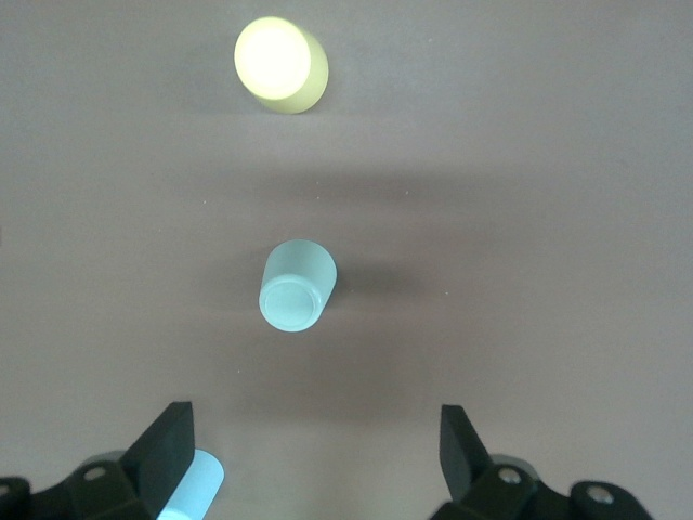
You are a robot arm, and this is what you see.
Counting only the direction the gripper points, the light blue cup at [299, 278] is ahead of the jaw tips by 8.1 inches.
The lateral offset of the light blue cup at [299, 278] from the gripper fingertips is 1.2 inches to the left.
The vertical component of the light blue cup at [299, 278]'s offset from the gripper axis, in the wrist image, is 0.8 inches up.
